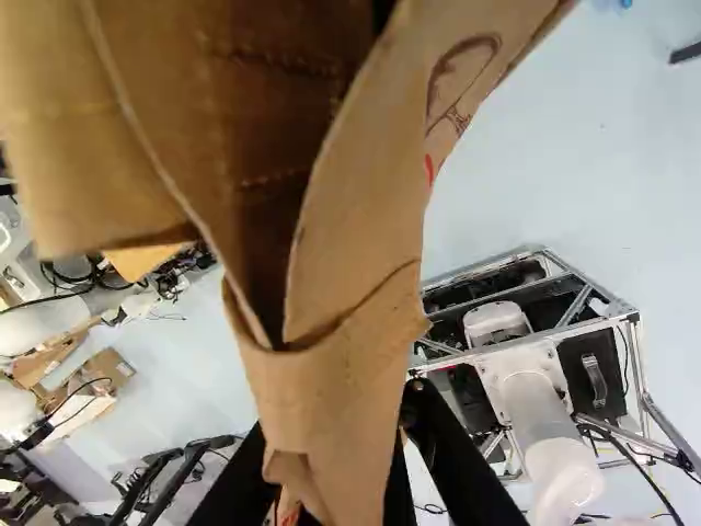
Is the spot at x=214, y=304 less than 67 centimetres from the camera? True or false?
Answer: false
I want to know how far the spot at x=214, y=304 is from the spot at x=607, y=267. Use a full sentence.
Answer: Between the spot at x=214, y=304 and the spot at x=607, y=267, the distance is 1905 millimetres.
